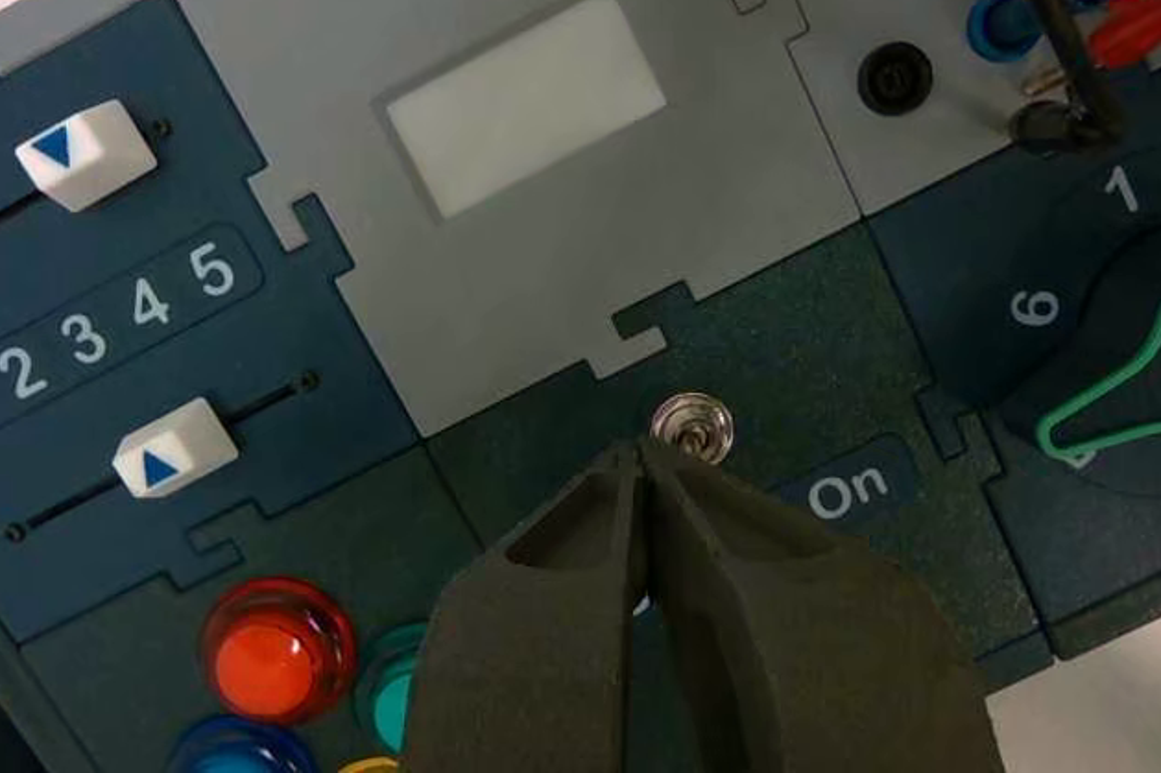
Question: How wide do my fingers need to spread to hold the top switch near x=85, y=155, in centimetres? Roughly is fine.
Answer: My estimate is 2 centimetres.

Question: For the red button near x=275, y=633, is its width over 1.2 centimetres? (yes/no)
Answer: yes

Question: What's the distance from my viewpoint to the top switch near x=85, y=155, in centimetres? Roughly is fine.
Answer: Estimated at 14 centimetres.

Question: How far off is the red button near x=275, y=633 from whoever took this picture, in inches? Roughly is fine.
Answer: It's 6 inches away.

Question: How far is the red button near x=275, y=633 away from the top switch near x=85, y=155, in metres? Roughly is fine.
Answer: roughly 0.10 metres

